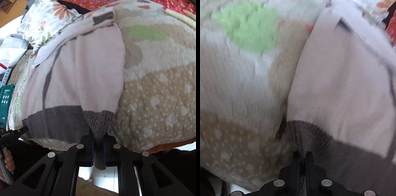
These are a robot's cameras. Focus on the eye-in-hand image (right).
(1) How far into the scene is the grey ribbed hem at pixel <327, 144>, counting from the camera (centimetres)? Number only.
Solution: 13
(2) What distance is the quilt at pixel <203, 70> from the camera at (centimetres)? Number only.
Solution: 10
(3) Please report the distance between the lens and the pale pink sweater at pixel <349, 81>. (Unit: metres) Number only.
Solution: 0.18
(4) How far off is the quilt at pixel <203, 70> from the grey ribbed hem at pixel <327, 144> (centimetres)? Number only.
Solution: 14
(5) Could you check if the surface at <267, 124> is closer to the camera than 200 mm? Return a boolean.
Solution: true
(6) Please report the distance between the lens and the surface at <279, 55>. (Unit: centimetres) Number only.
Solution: 14
